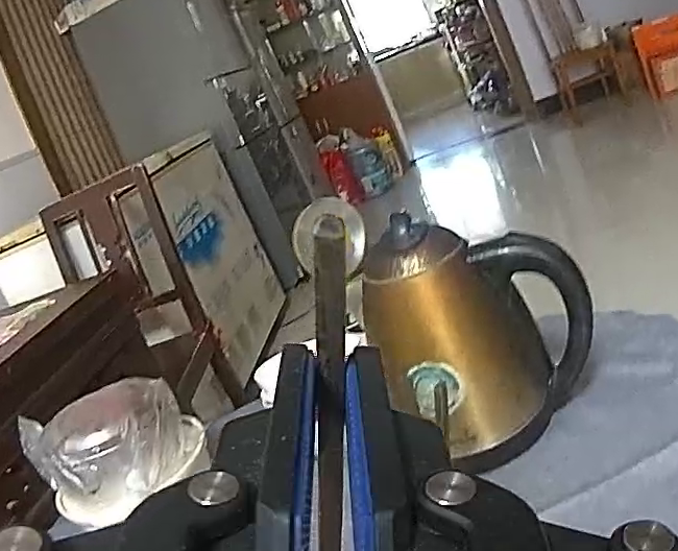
Nearer to camera: the surface at (389, 497), or the surface at (168, 164)? surface at (389, 497)
what's the real distance the surface at (168, 164) to the surface at (168, 207)
(Unit: m) 0.20
I'm trying to figure out if the surface at (366, 199) or the surface at (168, 207) is closer to the camera. Which? surface at (168, 207)
Camera distance of the surface at (498, 288) in m? 0.54
